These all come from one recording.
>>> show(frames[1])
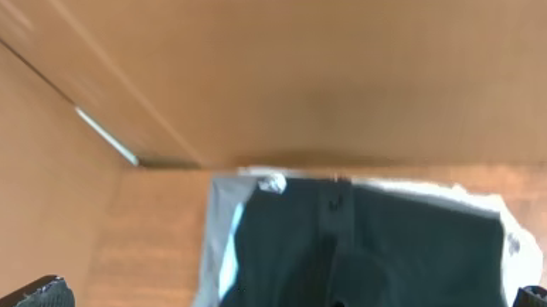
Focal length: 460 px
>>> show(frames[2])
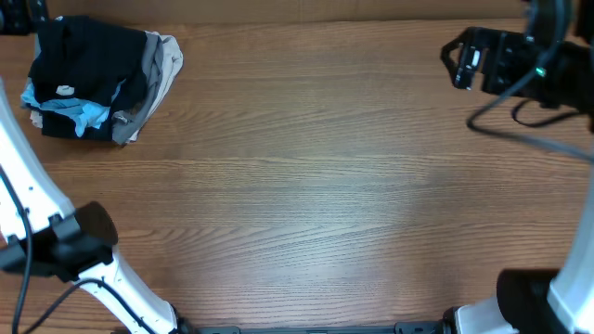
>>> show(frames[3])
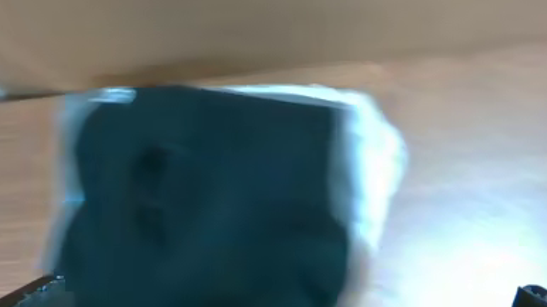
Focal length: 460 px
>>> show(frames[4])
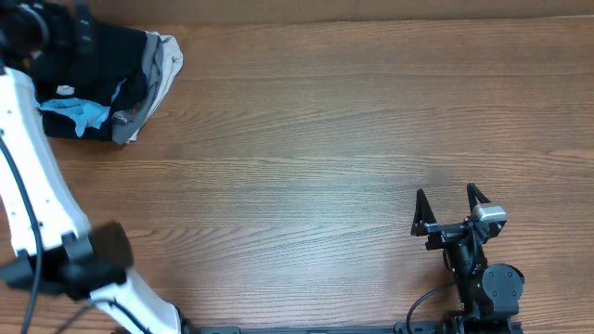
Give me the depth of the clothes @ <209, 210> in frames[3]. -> Roughly 31.3 centimeters.
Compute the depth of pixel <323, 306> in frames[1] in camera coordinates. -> Approximately 31.6 centimeters.
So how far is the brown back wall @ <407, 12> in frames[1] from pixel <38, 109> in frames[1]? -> ~38.0 centimeters
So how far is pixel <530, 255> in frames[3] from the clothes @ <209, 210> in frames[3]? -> Roughly 31.0 centimeters.
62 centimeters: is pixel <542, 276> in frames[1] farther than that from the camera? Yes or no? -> No
